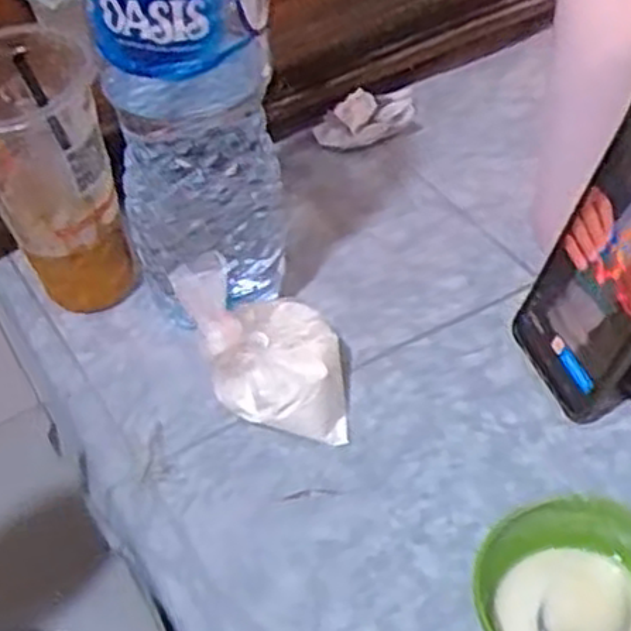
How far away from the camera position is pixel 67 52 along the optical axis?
51.2cm

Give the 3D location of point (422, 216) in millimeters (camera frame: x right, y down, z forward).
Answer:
(72, -66, 632)

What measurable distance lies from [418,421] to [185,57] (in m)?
0.227

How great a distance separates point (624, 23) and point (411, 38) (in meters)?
0.254

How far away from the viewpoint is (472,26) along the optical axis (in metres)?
0.726

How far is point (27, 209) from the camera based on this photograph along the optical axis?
1.718 feet

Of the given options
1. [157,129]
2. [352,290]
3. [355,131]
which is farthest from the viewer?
[355,131]

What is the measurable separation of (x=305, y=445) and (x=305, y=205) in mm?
209

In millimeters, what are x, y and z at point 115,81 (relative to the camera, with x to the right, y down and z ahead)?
(-103, -120, 484)

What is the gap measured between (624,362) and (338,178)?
10.65 inches

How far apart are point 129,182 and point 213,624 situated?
9.64 inches

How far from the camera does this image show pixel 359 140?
2.229 ft

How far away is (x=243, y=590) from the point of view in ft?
1.489

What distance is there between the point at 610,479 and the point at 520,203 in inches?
8.31

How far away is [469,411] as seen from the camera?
51.8 centimetres

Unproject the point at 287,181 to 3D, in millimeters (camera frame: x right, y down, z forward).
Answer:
(-20, -96, 680)

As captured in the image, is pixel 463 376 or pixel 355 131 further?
pixel 355 131

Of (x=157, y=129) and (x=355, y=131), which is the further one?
(x=355, y=131)

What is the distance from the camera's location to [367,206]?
0.652 metres

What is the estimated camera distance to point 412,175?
2.176ft

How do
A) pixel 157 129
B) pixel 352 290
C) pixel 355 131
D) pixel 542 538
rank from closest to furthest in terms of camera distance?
pixel 542 538
pixel 157 129
pixel 352 290
pixel 355 131

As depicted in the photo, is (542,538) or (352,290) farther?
(352,290)

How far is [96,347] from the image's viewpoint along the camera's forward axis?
1.883 feet
